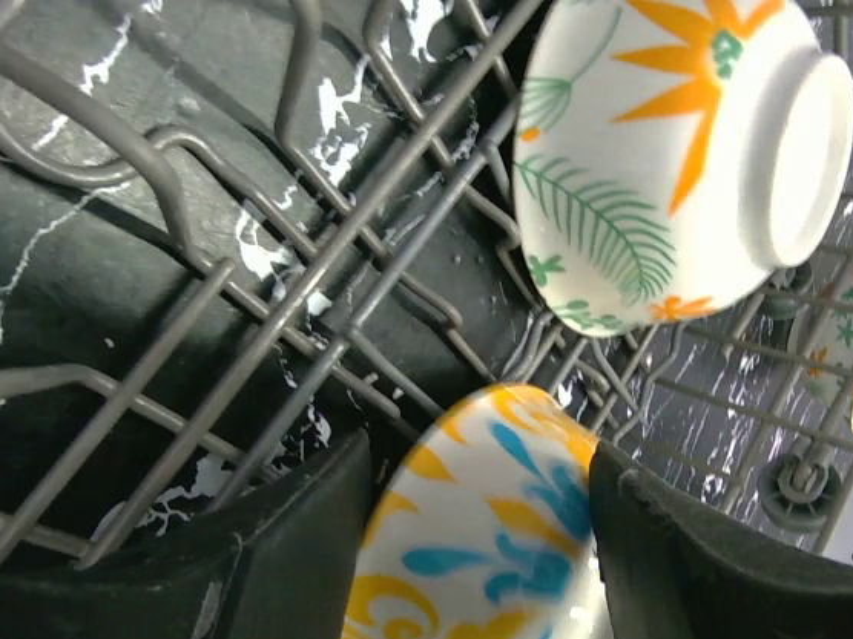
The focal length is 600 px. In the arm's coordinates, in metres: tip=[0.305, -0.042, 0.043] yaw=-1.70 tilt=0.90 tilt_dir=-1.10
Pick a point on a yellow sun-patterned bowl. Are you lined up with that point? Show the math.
Yellow sun-patterned bowl: at (683, 138)
Spot straight below the gripper: (472, 448)
Error right in the picture ≈ 0.041 m
Error up in the picture ≈ 0.072 m
Picture right, in the arm's axes = (cos(yaw), sin(yaw)) = (cos(-1.70), sin(-1.70)) = (-0.129, -0.992)
Picture up, in the arm's axes = (-sin(yaw), cos(yaw)) = (0.992, -0.129)
Move = error right × picture right + error up × picture up = 0.041 × (-0.129, -0.992) + 0.072 × (0.992, -0.129) = (0.066, -0.050) m
Goal = tip + move = (0.305, -0.042) + (0.066, -0.050) = (0.371, -0.092) m
Distance to move = √(0.066² + (-0.050)²) = 0.083 m
Lined up (within 0.02 m)? 0.083 ≥ 0.02, so no
